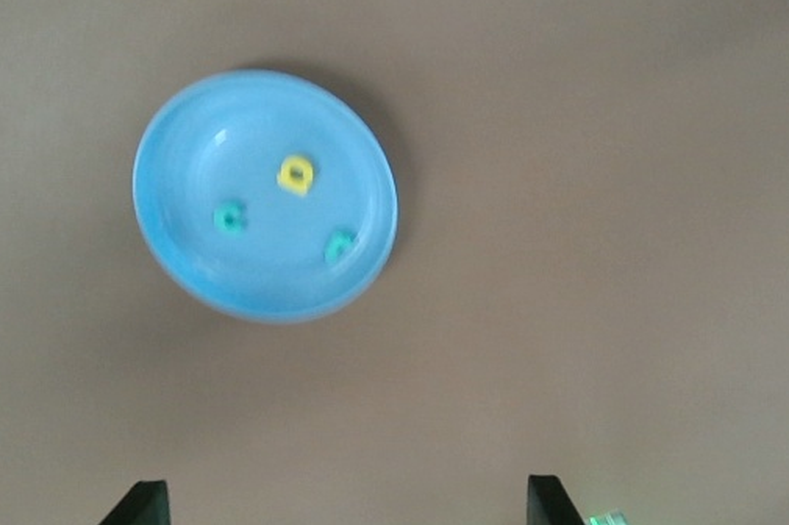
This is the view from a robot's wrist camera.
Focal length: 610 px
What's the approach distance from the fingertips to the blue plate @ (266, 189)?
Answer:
Close to 31.1 centimetres.
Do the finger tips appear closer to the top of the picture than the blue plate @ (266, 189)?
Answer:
No.
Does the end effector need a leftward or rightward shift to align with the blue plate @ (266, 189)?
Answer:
Left for the blue plate @ (266, 189).
